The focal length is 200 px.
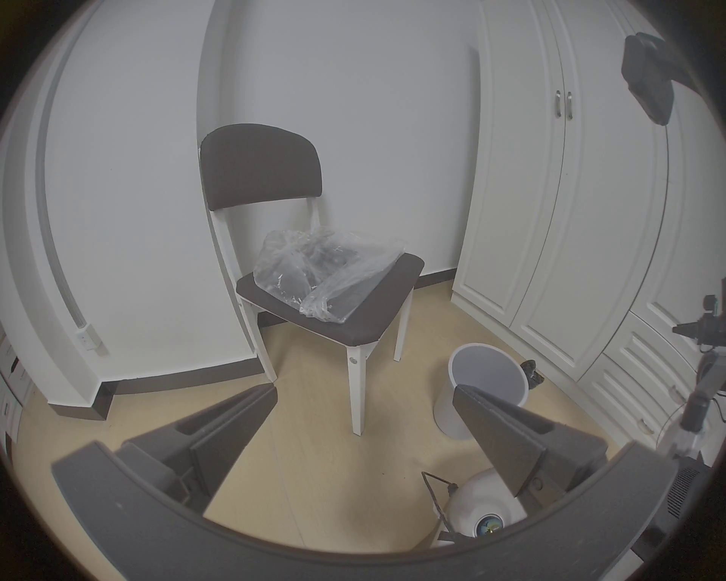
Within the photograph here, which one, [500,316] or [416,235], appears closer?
[500,316]

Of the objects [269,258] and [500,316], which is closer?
[269,258]

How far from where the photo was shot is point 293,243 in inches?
18.36

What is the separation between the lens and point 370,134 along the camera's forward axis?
27.22 inches

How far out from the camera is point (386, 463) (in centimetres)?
43.7

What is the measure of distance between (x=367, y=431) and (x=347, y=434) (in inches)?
2.49

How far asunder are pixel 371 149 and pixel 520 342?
1.100 m

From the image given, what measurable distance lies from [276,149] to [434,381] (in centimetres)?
91.1

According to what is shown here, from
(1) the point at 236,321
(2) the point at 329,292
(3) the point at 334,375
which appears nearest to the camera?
(2) the point at 329,292

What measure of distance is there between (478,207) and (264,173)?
2.967ft

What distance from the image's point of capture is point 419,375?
2.303 feet

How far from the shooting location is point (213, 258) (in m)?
0.447

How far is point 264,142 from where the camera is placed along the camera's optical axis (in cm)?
38.4

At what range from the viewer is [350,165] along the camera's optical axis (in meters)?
0.735

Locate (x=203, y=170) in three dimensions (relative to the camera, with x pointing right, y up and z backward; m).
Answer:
(-0.331, 0.252, -0.295)

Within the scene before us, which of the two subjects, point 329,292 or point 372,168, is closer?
point 329,292

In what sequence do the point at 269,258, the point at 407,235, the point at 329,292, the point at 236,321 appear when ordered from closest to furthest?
the point at 329,292
the point at 269,258
the point at 236,321
the point at 407,235

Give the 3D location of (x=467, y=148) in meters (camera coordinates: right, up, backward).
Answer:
(0.615, 0.835, -0.902)

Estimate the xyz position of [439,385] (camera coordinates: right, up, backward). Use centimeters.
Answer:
(29.0, -35.3, -66.2)

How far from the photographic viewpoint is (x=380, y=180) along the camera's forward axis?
0.820 metres

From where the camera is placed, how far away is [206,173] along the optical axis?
0.300 m

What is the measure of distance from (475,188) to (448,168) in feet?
0.776

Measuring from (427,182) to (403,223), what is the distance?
25.7 centimetres
